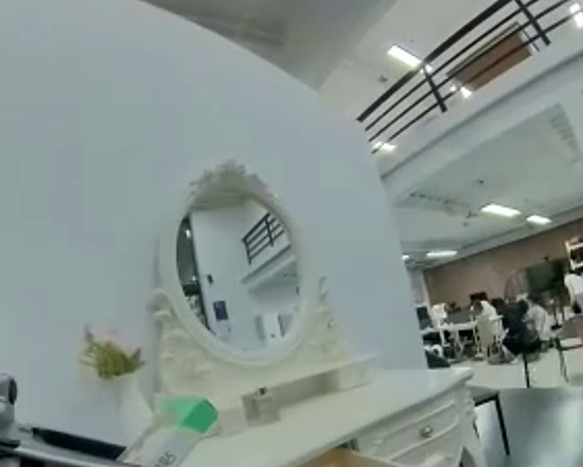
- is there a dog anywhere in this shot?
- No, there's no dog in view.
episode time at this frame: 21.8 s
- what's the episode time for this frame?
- 21.8 s
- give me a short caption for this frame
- A tilted view of a white vanity table against a pale wall, with a busy open workspace in the background.
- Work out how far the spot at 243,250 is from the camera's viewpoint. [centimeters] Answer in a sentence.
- The camera sees the spot at 243,250 at a depth of 109.4 cm.
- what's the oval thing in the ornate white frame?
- It's a mirror.
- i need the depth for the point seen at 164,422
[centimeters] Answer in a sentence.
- The camera sees the point seen at 164,422 at a depth of 19.9 cm.
